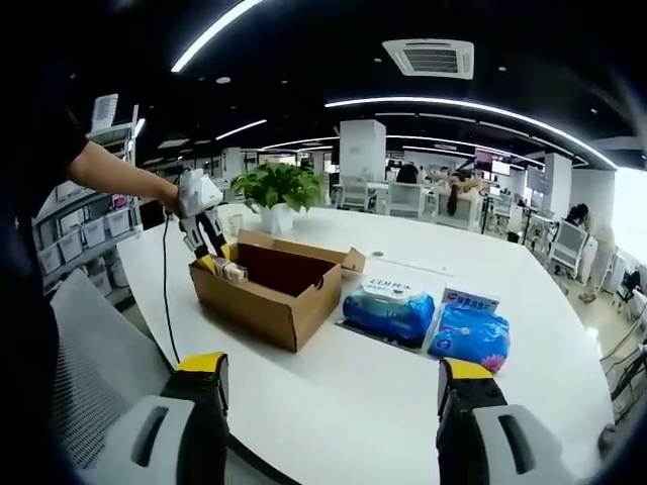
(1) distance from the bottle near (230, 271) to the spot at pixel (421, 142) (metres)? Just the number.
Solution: 6.463
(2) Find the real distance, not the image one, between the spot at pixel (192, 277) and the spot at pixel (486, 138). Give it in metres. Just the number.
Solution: 6.907
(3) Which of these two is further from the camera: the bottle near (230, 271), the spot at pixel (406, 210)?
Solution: spot at pixel (406, 210)
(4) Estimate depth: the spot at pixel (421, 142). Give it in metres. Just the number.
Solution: 5.133
